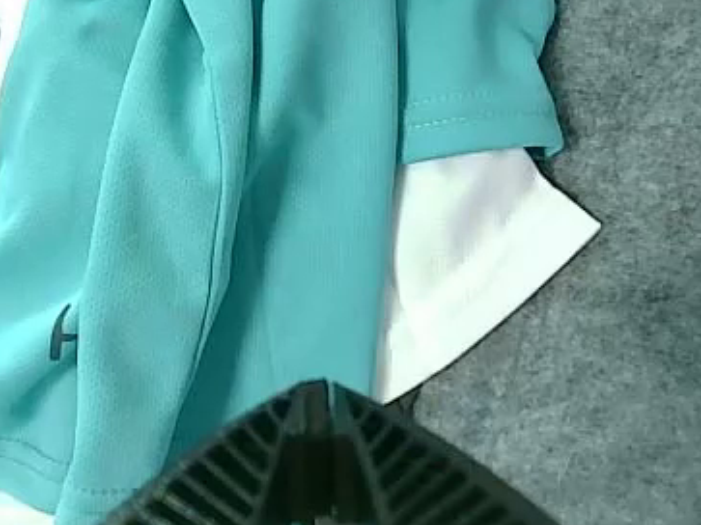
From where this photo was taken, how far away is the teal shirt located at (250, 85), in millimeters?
226 millimeters.

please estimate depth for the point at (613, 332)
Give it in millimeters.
251 millimeters.

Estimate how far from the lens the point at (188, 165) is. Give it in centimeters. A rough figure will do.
22 centimeters.

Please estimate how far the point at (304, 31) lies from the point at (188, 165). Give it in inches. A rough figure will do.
2 inches.

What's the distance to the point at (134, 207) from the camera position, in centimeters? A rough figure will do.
22 centimeters.

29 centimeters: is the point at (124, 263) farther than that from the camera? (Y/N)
N.

